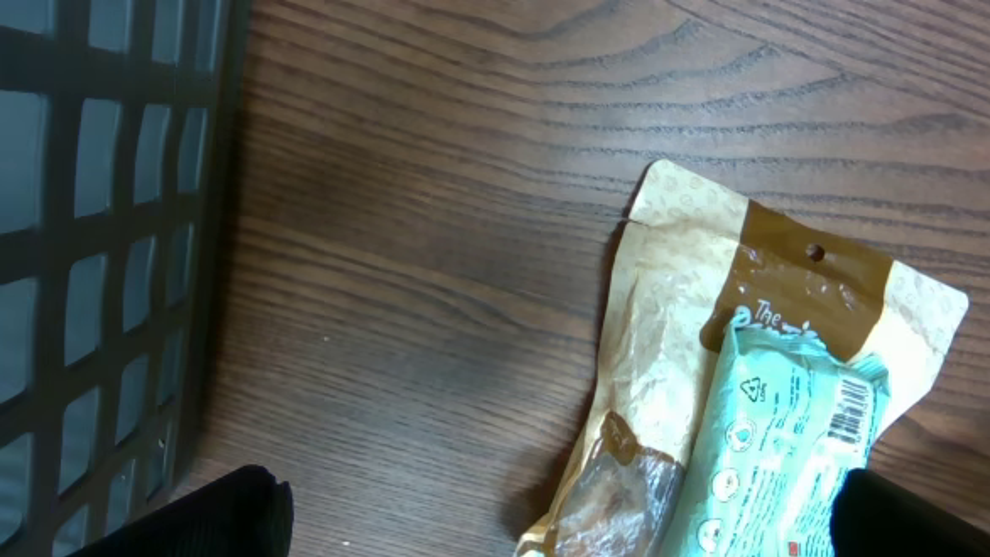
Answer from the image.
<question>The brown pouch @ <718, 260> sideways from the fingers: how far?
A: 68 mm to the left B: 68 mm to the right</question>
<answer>B: 68 mm to the right</answer>
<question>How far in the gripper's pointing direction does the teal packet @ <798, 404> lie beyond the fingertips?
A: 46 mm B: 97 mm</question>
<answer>B: 97 mm</answer>
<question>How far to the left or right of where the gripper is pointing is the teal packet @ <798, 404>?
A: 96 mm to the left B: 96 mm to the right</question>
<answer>B: 96 mm to the right</answer>
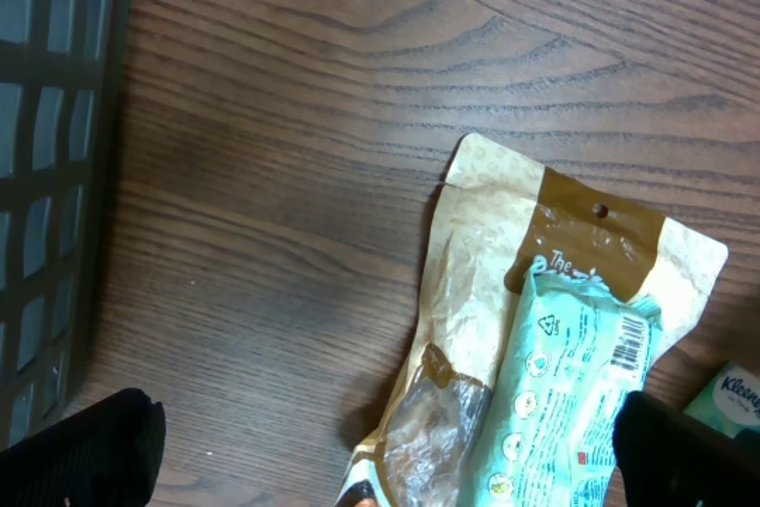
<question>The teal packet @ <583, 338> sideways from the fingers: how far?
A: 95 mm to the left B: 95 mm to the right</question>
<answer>B: 95 mm to the right</answer>
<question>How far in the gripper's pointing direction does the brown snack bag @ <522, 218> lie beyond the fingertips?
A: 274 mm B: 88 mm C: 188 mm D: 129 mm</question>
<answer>D: 129 mm</answer>
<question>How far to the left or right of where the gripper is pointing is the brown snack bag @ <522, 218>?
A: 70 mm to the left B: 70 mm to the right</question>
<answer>B: 70 mm to the right</answer>
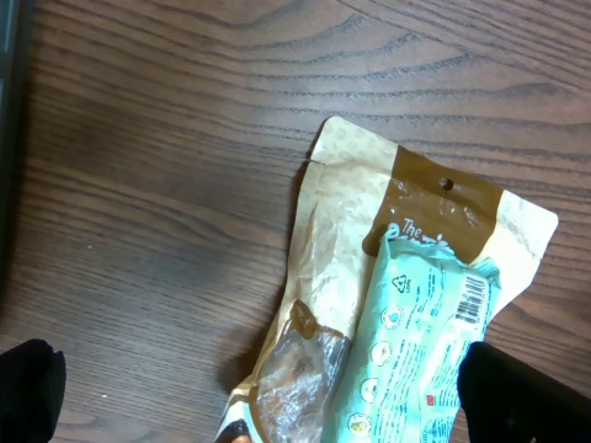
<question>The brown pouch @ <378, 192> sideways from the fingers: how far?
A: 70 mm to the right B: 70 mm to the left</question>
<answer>A: 70 mm to the right</answer>
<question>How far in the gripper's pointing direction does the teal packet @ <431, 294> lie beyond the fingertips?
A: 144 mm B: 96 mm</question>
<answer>B: 96 mm</answer>
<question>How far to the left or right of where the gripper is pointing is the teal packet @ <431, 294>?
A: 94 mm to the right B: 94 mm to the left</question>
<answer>A: 94 mm to the right</answer>
